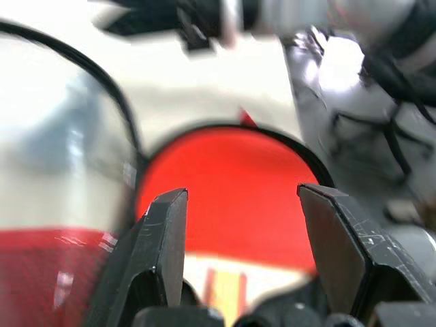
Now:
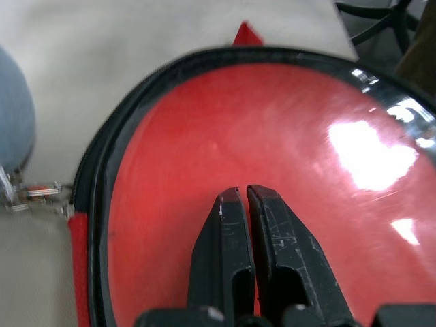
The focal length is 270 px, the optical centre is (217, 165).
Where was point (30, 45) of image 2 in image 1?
[103, 111]
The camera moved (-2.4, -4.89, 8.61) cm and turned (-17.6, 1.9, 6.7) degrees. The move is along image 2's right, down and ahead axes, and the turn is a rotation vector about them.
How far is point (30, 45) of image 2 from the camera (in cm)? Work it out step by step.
Match in image 1: (103, 111)
Lens distortion: small
Corrected for the turn = (103, 111) rotated by (17.6, -1.9, -6.7) degrees = (67, 31)
Parallax in x = 67 - 30 = 37 px
Pixels from centre = 67 - 217 = -150 px
Depth = (focal length * move right - pixels from centre * move ahead) / parallax = (270 * (-2.4) - (-150) * 8.61) / 37 = (-648 - (-1291.5)) / 37 = 643.5 / 37 = 17.4 cm
